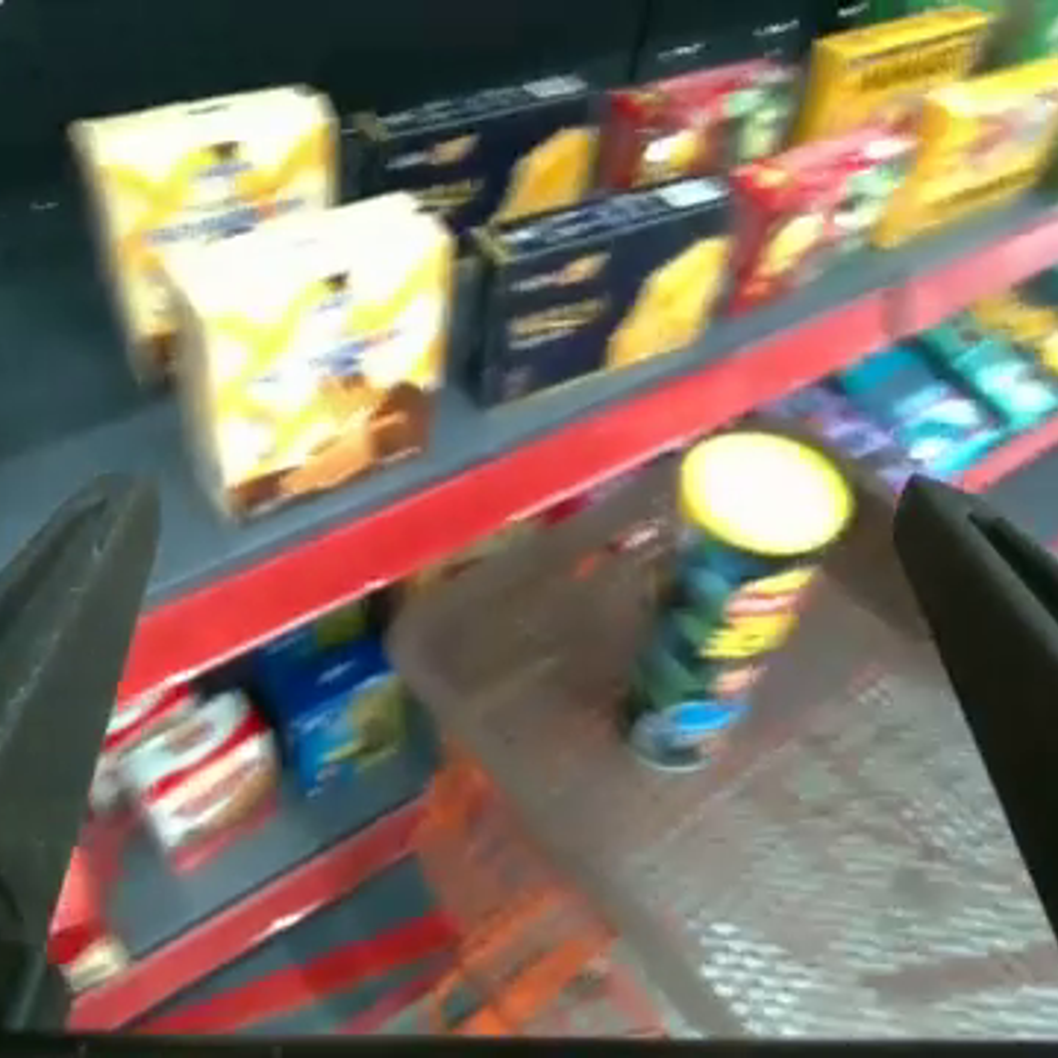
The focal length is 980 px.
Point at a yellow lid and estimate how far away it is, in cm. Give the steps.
Position in the image: (759, 486)
Edges: (682, 466), (843, 520)
Apparent span = sqrt((843 - 682)^2 + (520 - 466)^2) = 170 px
Real span ≈ 7.5 cm
Depth = focal length * real span / apparent span = 980 * 7.5 / 170 = 43.2 cm
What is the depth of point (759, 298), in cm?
62.0
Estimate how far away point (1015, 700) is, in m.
0.100
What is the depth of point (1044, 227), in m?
0.726
